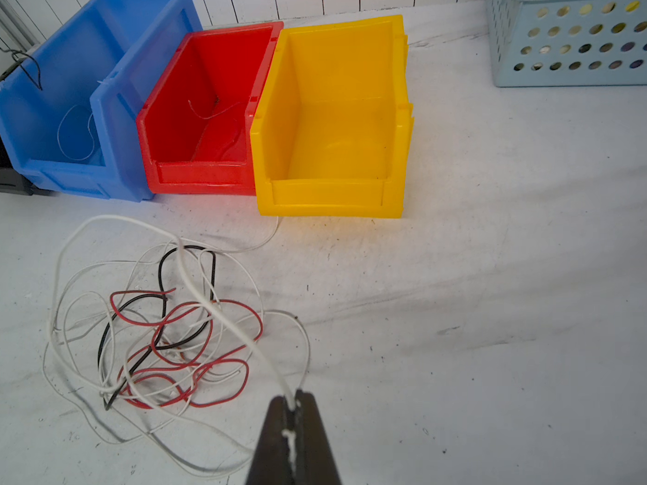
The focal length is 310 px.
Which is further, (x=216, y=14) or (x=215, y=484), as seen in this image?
(x=216, y=14)

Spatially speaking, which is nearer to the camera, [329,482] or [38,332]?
[329,482]

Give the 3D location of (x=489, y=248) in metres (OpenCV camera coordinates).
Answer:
(0.129, 0.004, 0.260)

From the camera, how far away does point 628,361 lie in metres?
0.214

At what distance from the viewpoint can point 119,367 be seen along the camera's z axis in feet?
0.796

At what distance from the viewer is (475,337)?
0.229m

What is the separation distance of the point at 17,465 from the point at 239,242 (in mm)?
229

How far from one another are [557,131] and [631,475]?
0.819 ft

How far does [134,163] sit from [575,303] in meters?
0.377

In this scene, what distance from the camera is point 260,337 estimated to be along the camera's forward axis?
0.243 metres

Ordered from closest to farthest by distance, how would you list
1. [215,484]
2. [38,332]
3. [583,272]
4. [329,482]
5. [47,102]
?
[329,482] < [215,484] < [583,272] < [38,332] < [47,102]

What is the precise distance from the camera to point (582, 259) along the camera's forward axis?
248mm

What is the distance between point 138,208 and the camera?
32.6cm

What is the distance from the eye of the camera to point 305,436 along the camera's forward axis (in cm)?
7.5

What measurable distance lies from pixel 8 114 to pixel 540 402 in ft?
1.668

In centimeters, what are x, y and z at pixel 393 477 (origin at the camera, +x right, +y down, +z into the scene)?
(4.1, 13.2, 19.5)

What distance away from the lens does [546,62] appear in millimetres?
312

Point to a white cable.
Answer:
[217,313]
